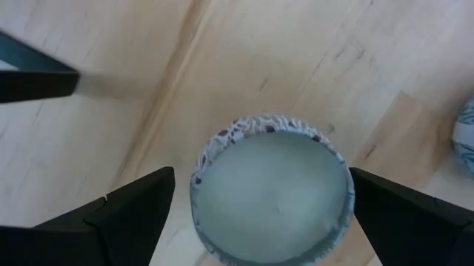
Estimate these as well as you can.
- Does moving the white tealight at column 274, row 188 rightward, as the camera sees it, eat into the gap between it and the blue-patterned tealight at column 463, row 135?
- yes
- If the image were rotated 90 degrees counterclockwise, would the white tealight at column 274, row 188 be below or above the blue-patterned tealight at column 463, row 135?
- below
